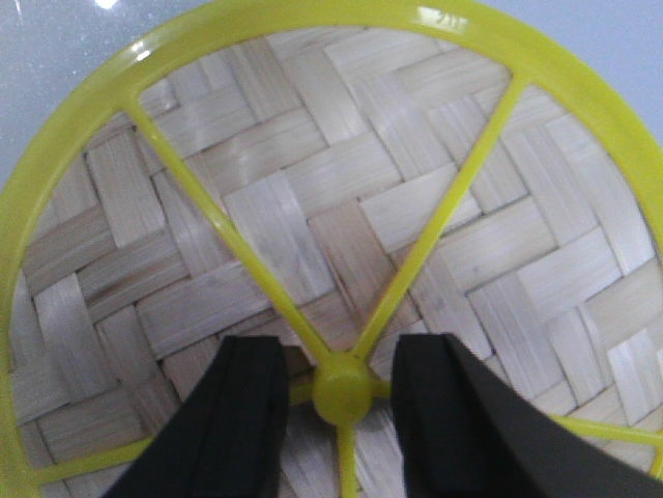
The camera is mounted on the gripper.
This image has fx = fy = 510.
What distance is the yellow knob at 341,392 from the camera at (cm)? Roughly is fine.
Answer: Its depth is about 12 cm.
Range to pixel 399,311 (cm)? Roughly is fine.
Answer: 13 cm from the camera.
In the actual world, pixel 399,311 is how far from the woven lid at 310,206 (cm)? Roughly is fine.
Answer: Straight line: 4 cm.
Check if pixel 462,480 is closer to camera than pixel 602,130.
Answer: yes
